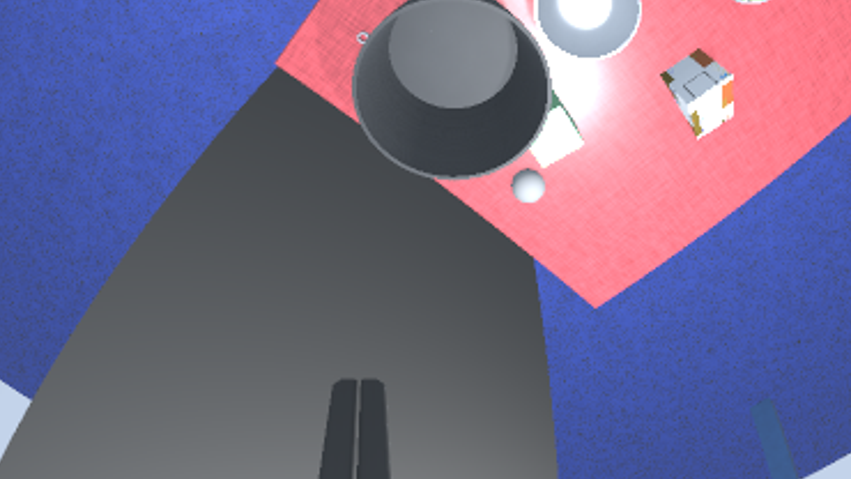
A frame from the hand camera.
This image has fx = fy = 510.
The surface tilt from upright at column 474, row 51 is 90°.
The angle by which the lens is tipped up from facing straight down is 39°.
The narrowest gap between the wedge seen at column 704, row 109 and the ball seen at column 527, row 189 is 19 centimetres.
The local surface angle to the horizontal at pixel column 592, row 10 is 0°.
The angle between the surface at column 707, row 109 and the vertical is 51°.
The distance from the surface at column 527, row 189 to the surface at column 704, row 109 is 23 centimetres.
